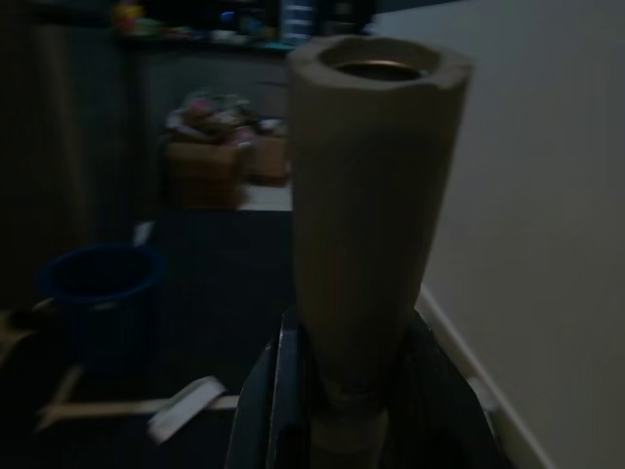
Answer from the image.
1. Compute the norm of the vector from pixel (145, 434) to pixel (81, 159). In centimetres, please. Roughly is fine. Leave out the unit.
70
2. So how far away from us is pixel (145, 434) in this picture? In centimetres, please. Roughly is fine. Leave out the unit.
88
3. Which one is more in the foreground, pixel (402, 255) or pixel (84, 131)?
pixel (402, 255)
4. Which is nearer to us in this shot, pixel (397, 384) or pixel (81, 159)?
pixel (397, 384)
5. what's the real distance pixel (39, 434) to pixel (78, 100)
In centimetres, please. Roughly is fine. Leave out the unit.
79
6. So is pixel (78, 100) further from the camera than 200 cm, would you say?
No
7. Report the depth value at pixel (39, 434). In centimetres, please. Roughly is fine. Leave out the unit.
86
